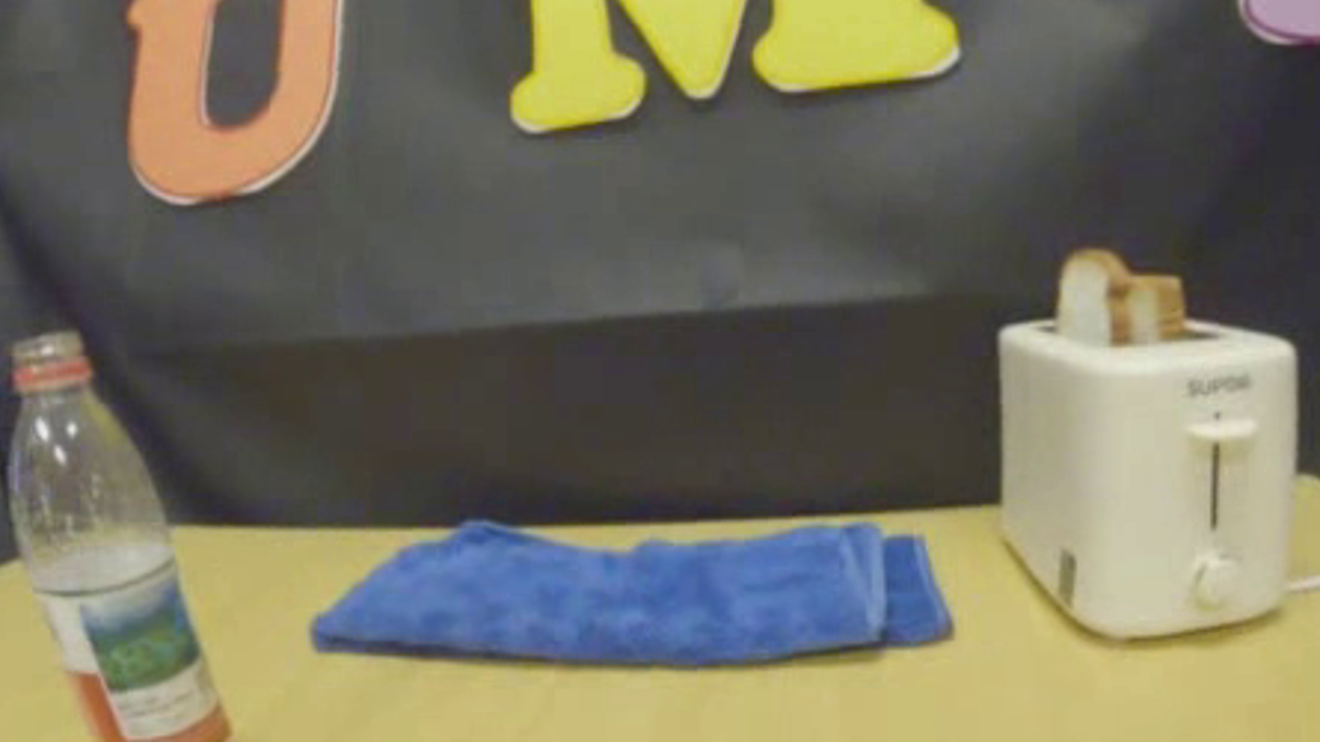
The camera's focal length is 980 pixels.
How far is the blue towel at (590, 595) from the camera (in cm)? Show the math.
Physical size ≈ 34.8 cm
Edges: (345, 595), (941, 595)
Size in pixels = 941 - 345 = 596 px
Distance = focal length × physical size / size in pixels = 980 × 34.8 / 596 = 57.2 cm
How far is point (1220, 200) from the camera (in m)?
0.542
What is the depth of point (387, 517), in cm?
82.2
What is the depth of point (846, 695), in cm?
44.0
